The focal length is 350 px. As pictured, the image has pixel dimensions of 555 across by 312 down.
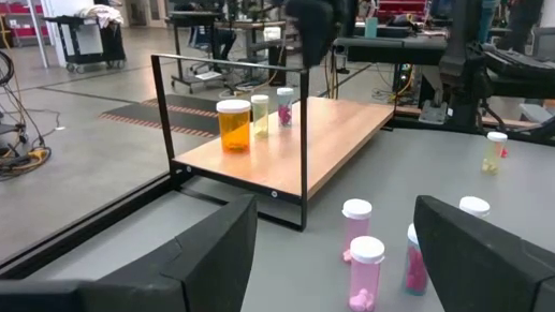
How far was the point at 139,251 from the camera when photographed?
0.390 m

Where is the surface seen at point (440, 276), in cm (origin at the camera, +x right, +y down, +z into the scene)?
(4.2, 3.1, 8.7)

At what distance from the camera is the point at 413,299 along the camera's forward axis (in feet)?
1.017

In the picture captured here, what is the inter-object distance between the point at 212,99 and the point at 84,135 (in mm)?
1083

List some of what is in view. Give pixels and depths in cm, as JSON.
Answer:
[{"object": "yellowish bottle", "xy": [260, 113], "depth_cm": 53.1}, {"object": "pink bottle", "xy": [285, 113], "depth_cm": 57.5}]

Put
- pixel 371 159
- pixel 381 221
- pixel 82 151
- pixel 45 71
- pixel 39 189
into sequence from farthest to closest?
pixel 45 71 > pixel 82 151 > pixel 39 189 > pixel 371 159 > pixel 381 221

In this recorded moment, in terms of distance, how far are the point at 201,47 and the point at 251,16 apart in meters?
0.720

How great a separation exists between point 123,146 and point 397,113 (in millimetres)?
2172

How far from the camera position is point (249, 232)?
9.4 centimetres

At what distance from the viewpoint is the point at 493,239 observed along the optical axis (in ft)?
0.230

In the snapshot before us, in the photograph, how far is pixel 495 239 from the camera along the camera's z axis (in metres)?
0.070

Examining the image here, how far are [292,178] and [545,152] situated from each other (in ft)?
1.632

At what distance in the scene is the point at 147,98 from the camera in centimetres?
339.8

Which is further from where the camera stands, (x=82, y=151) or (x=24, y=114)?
(x=24, y=114)

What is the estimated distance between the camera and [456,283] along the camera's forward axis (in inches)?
3.12

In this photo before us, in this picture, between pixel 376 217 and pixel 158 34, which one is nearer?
pixel 376 217

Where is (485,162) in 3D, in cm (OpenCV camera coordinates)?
(33.7, 1.1, 53.4)

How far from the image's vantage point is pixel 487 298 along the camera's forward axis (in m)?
0.067
